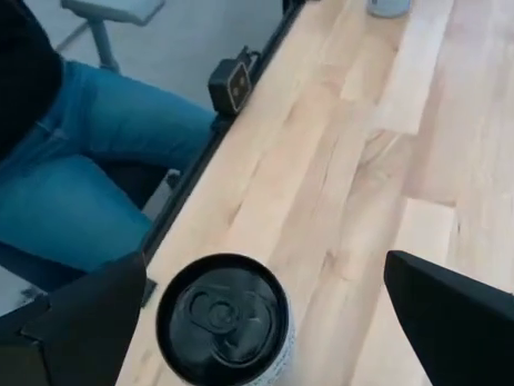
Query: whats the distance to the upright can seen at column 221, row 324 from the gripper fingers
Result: 5 centimeters
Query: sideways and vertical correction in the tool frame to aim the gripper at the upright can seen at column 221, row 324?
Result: left by 2 centimeters, then down by 4 centimeters
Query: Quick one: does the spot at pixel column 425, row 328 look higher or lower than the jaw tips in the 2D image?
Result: lower
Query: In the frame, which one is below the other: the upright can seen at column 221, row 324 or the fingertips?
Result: the upright can seen at column 221, row 324
